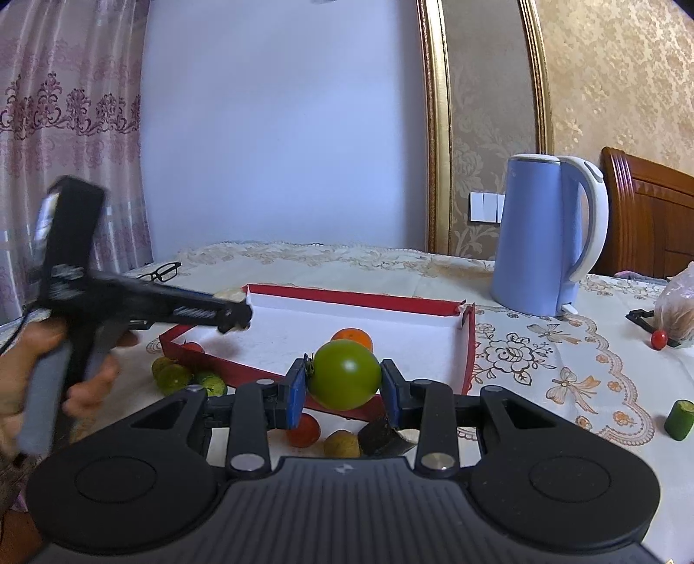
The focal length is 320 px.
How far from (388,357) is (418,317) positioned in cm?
8.5

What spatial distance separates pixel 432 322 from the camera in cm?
39.4

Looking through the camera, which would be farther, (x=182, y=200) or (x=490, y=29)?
(x=182, y=200)

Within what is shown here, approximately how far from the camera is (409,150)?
99.0cm

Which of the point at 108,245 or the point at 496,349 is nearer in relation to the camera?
the point at 496,349

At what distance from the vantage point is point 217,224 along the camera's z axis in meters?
1.217

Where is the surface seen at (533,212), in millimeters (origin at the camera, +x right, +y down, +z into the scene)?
(264, -107, 386)

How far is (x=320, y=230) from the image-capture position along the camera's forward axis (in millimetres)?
1141

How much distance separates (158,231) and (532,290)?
1455 millimetres

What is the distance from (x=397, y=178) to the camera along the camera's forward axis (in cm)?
102.9

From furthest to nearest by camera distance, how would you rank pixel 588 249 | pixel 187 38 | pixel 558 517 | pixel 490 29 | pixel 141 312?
1. pixel 187 38
2. pixel 490 29
3. pixel 588 249
4. pixel 141 312
5. pixel 558 517

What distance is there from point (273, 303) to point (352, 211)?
70.7 centimetres

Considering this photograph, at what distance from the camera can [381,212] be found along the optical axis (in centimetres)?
107.7

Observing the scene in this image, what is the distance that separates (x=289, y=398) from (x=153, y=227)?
4.956ft

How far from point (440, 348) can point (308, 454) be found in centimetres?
19.5

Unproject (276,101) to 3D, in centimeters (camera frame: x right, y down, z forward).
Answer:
(-24.1, -68.3, 101.6)

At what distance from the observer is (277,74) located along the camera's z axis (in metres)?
0.980

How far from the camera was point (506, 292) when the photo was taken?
448 millimetres

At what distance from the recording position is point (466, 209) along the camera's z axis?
0.927 meters

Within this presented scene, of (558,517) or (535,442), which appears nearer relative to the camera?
(558,517)

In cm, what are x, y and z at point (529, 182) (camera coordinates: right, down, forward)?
(25.9, -14.9, 38.2)

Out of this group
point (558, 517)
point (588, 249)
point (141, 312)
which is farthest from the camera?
point (588, 249)

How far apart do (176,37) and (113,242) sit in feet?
3.195
